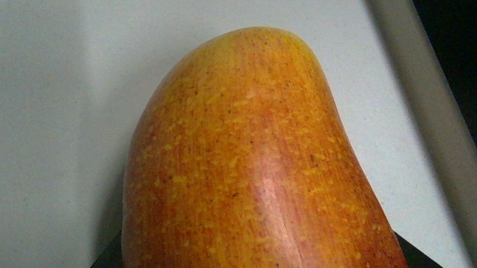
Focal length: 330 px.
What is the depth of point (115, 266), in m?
0.071
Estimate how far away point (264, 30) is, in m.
0.080
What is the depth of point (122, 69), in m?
0.122
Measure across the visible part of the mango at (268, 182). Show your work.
Actual size ≈ 5.1 cm
Endpoints: (124, 182), (368, 182)
Size in the image = 368 - 124 = 244 px
